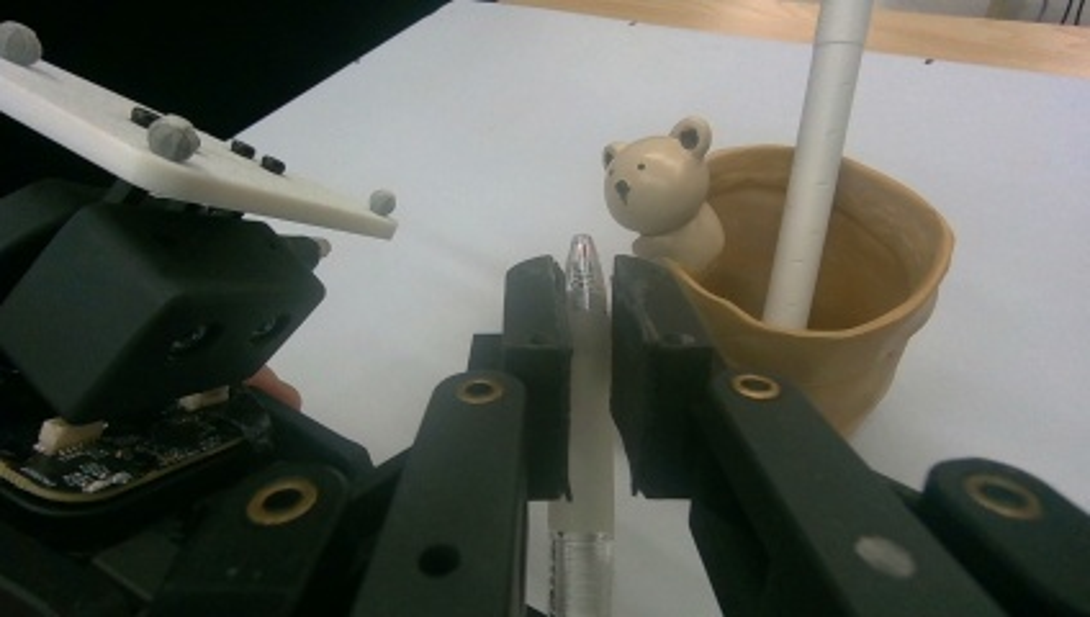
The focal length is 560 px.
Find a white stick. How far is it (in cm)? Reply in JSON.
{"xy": [826, 122], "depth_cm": 15.0}
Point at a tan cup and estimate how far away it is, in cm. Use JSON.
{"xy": [890, 237], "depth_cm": 15.4}
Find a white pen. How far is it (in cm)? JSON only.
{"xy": [579, 518], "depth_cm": 7.8}
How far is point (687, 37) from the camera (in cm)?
39.2
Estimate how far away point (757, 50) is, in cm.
36.0
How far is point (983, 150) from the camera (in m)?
0.260
